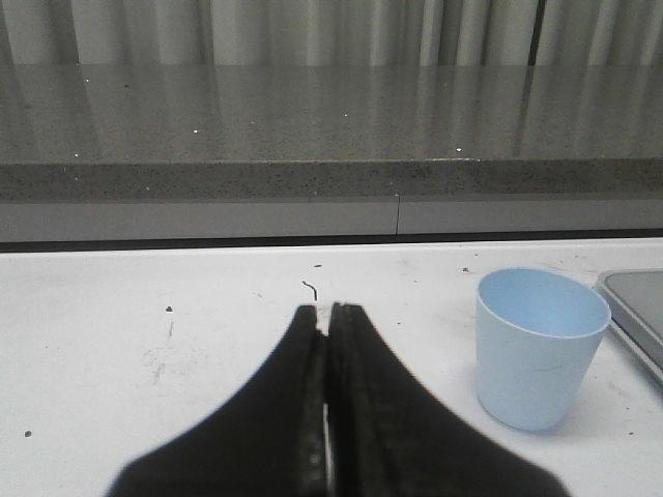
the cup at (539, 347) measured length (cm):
10.2
